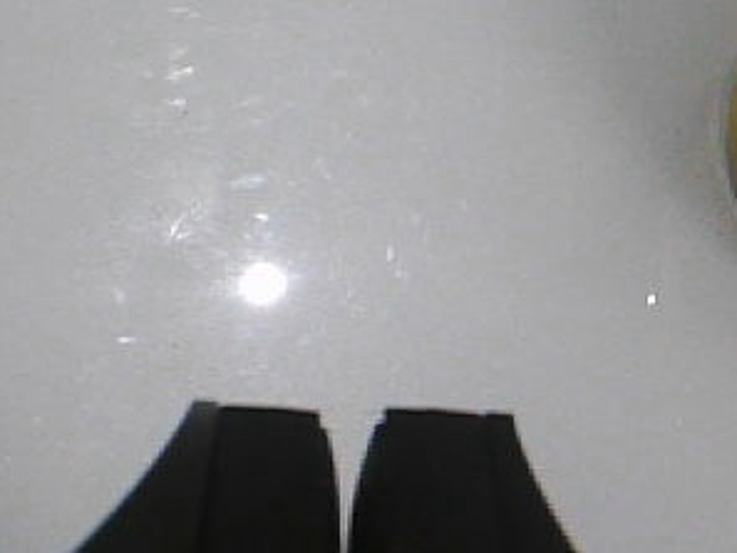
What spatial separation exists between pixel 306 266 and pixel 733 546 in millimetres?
160

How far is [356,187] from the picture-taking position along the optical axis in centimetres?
42.9

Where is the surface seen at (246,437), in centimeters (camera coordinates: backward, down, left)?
(-10.8, 1.4, 1.1)

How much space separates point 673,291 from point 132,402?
0.604 ft

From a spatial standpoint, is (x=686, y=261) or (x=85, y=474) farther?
(x=686, y=261)

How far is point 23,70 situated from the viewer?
445mm

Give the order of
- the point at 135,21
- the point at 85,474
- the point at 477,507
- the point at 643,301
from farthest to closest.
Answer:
1. the point at 135,21
2. the point at 643,301
3. the point at 85,474
4. the point at 477,507

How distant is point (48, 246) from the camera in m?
0.408

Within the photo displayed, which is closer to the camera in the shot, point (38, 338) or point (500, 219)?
point (38, 338)

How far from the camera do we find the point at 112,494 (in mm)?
365

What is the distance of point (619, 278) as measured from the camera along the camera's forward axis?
1.368 ft

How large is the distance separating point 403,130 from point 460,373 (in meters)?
0.099

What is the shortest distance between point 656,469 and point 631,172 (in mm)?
114

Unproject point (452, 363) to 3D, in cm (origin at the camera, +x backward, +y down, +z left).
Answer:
(-39.6, 2.8, -2.7)

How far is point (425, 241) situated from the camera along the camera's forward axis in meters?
0.420

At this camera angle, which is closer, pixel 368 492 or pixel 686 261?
pixel 368 492

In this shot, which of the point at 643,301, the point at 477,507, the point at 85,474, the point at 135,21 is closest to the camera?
the point at 477,507

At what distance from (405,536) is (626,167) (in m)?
0.365

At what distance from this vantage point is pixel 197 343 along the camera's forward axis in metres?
0.393

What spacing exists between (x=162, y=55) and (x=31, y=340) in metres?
0.126

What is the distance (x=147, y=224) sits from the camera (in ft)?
1.361

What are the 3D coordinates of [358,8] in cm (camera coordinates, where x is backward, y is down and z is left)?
(-47.4, -10.6, 0.4)

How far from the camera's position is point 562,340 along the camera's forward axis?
40.3 cm
